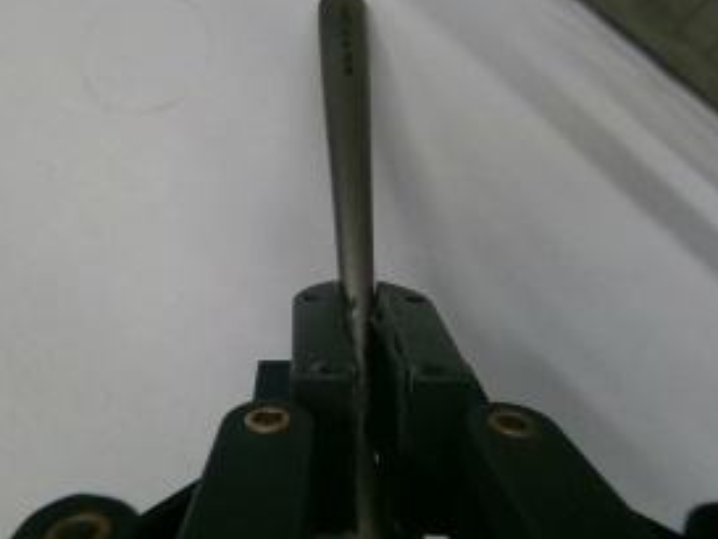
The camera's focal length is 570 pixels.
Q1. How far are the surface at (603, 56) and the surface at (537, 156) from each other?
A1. distance from the surface at (603, 56) to the surface at (537, 156) is roughly 0.033 meters

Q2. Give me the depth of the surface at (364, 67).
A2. From the lens, the surface at (364, 67) is about 0.148 meters away.

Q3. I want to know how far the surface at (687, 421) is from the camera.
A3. The distance between the lens and the surface at (687, 421) is 0.138 meters.

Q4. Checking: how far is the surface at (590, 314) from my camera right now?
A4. The distance from the camera to the surface at (590, 314) is 0.143 meters.

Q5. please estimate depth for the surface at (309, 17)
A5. The estimated depth of the surface at (309, 17) from the camera is 0.162 meters.

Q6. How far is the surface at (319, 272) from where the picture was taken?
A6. The distance from the camera to the surface at (319, 272) is 0.146 meters.

